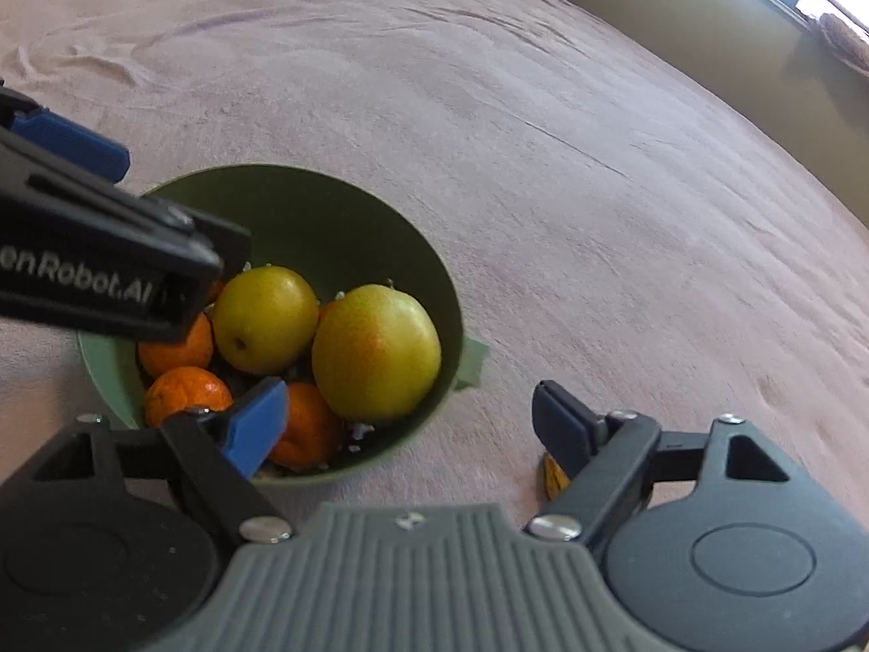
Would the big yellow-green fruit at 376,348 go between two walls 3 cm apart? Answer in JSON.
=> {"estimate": false}
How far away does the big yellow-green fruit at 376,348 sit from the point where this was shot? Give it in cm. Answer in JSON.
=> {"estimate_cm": 22.7}
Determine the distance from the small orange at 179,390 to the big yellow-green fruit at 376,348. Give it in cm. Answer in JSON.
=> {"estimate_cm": 10.0}
